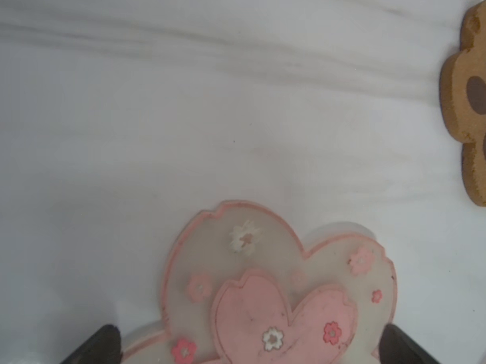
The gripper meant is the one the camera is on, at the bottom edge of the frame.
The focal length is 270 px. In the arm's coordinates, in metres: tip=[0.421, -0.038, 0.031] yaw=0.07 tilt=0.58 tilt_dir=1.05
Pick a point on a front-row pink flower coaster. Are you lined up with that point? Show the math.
Front-row pink flower coaster: pixel (255, 359)
Spot straight below the gripper: (229, 316)
Error right in the picture ≈ 0.012 m
Error up in the picture ≈ -0.020 m
Picture right, in the arm's axes = (cos(yaw), sin(yaw)) = (cos(0.07), sin(0.07)) = (0.998, 0.070)
Picture up, in the arm's axes = (-sin(yaw), cos(yaw)) = (-0.070, 0.998)
Move = error right × picture right + error up × picture up = 0.012 × (0.998, 0.070) + (-0.020) × (-0.070, 0.998) = (0.013, -0.019) m
Goal = tip + move = (0.421, -0.038) + (0.013, -0.019) = (0.434, -0.057) m
Length of the move = √(0.013² + (-0.019)²) = 0.023 m
Lined up (within 0.02 m)? 0.023 ≥ 0.02, so no
